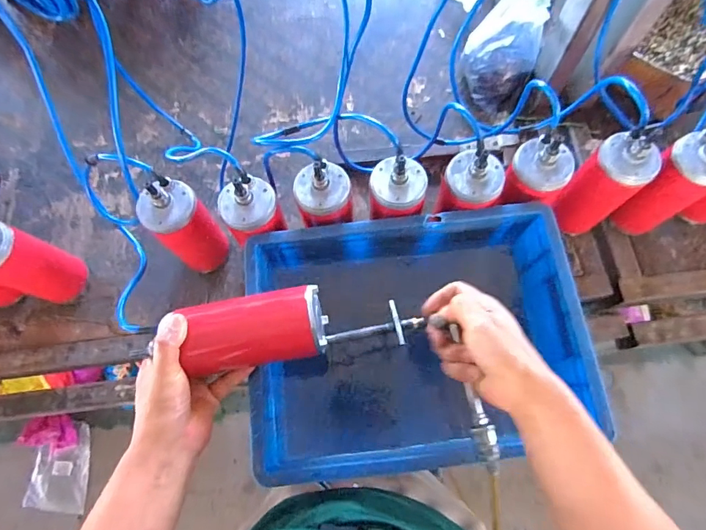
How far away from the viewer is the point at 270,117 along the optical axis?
30.39 inches

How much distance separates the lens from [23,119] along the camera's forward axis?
2.598 ft

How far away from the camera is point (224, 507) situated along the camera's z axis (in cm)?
130.8

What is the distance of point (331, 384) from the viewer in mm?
617

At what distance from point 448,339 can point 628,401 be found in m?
1.19

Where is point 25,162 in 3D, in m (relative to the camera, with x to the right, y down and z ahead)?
(-0.595, -0.187, 0.763)

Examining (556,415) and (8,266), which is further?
(8,266)

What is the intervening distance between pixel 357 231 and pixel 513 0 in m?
0.49

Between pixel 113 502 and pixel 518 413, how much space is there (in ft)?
1.22

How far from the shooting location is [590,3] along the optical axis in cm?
55.7

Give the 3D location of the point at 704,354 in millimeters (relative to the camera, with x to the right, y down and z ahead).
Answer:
(1108, 282, 1323)

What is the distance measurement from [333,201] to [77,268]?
16.53 inches

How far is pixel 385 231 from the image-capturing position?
54.6cm

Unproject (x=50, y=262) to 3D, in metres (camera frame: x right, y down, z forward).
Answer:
(-0.422, -0.003, 0.586)

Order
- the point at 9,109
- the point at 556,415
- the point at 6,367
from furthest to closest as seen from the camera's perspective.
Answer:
the point at 9,109
the point at 6,367
the point at 556,415

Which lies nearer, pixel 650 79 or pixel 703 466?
pixel 650 79

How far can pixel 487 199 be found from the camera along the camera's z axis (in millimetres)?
532

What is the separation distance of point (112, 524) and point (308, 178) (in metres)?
0.41

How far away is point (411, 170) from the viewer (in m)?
0.54

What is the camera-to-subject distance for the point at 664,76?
0.68 metres

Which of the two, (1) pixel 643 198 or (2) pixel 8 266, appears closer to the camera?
(2) pixel 8 266

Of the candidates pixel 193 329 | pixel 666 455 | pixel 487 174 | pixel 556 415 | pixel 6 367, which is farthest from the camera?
pixel 666 455

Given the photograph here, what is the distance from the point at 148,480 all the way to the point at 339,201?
36.2 centimetres
